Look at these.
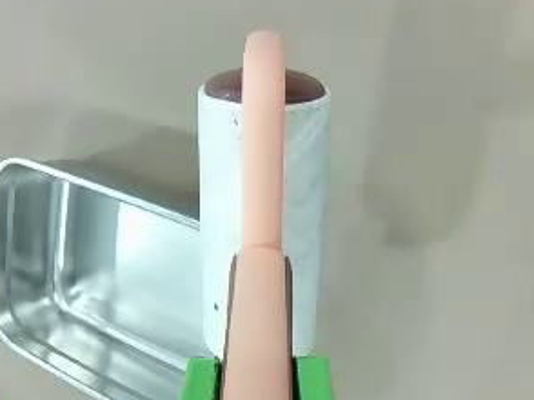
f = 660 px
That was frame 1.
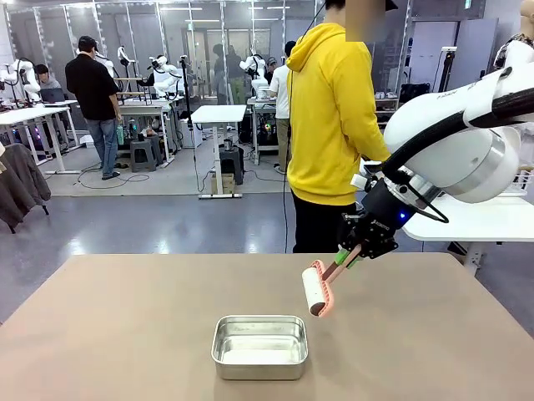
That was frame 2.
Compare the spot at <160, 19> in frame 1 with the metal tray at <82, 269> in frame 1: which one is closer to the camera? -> the spot at <160, 19> in frame 1
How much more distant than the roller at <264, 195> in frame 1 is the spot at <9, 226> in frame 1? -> approx. 225 mm
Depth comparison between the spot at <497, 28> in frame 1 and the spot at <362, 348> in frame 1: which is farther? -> the spot at <362, 348> in frame 1
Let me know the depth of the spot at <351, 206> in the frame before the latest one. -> approx. 332 mm
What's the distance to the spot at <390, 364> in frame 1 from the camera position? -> approx. 335 mm
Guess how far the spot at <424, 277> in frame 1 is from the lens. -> approx. 320 mm
